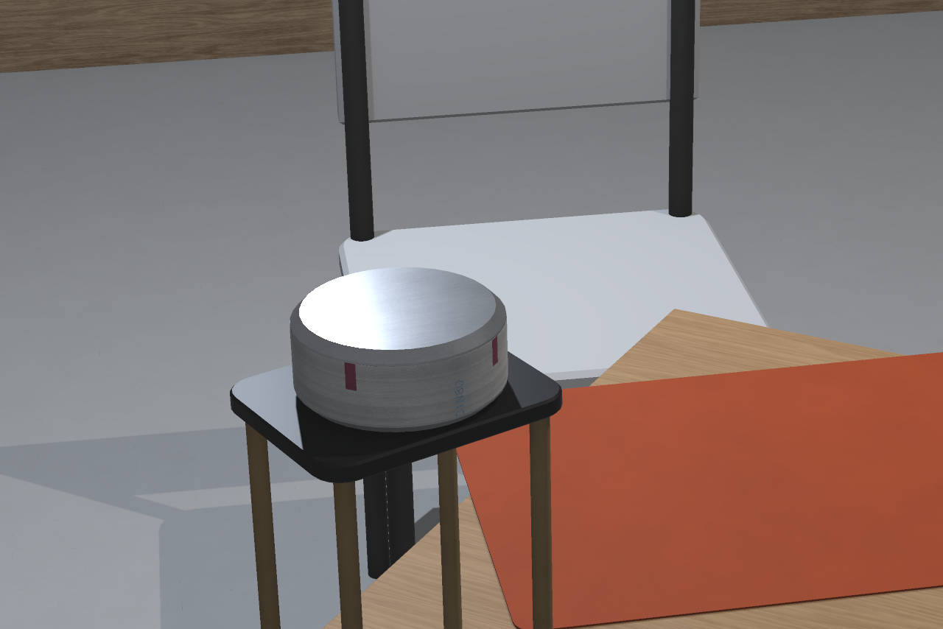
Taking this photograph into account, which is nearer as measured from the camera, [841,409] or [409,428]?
[409,428]

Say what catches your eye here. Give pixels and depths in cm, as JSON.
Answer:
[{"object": "can", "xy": [399, 349], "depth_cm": 87.6}]

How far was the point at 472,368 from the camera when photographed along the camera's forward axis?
88.7 centimetres

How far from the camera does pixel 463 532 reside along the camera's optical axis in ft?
4.379

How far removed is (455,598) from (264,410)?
16.2 cm

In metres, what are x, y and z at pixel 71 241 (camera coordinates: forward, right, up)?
(3.923, -0.673, 0.122)

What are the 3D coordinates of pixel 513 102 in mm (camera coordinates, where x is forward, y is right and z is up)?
(2686, 48, 245)

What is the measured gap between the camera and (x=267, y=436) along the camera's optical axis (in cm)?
90.1

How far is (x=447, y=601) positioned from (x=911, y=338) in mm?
2567

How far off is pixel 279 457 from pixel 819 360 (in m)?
1.765

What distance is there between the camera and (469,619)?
125.1 centimetres

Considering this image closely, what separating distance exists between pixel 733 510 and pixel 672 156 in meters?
1.420

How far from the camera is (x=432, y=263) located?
2.658 m

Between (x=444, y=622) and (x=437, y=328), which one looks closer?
(x=437, y=328)

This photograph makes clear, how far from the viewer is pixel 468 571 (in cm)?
129.6

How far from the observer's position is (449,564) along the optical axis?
1.017 metres

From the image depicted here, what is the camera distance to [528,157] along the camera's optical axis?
4.224 metres

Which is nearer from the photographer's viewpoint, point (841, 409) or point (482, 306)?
point (482, 306)
